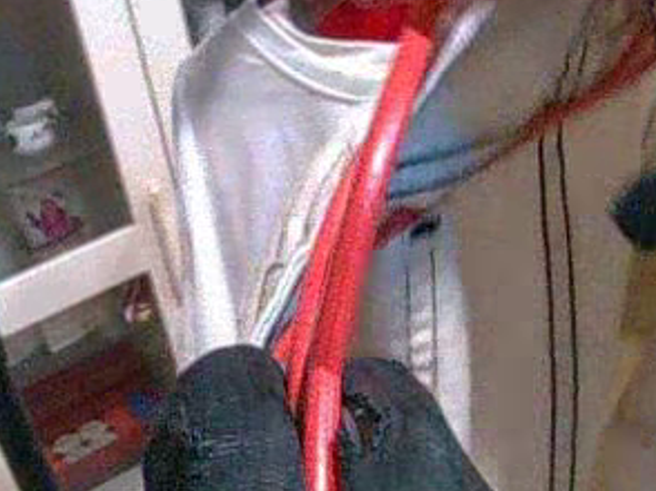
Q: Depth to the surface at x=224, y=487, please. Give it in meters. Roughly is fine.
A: ~0.07 meters.
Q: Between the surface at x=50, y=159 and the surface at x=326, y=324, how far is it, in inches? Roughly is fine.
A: ~40 inches.
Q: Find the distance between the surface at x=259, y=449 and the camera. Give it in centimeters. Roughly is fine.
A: ~7 centimeters.
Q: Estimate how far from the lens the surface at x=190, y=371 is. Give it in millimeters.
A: ~81 millimeters.
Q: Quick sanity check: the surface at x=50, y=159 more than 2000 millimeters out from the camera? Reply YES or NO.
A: NO.
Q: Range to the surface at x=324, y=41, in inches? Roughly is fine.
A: ~24 inches.
